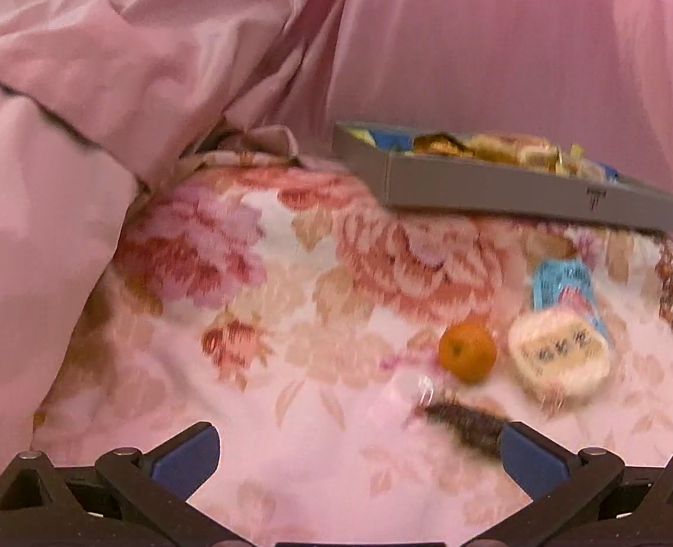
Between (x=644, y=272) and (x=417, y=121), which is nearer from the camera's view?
(x=644, y=272)

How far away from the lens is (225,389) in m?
0.226

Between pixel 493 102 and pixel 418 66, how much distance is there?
129 mm

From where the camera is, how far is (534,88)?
556 millimetres

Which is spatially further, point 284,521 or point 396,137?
point 396,137

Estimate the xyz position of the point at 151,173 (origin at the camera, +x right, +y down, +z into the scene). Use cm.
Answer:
(-11.9, -6.7, 26.1)

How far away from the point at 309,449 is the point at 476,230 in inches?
7.97

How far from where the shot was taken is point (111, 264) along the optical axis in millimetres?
277

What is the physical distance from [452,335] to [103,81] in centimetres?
26.5

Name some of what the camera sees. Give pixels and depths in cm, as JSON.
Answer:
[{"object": "bed", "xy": [308, 478], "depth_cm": 17.7}, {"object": "dark wrapped bar", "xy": [462, 426], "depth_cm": 21.0}]

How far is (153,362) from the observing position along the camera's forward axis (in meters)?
0.234

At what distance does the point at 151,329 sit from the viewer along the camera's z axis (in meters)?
0.254

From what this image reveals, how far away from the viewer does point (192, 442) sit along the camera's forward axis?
0.107 metres

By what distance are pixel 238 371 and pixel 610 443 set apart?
22.6 centimetres

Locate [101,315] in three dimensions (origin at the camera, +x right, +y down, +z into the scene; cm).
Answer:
(-14.8, 2.3, 24.6)

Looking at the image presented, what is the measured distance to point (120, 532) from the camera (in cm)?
5.7

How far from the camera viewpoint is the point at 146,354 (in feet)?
0.778

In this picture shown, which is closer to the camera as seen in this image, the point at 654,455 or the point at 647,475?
the point at 647,475
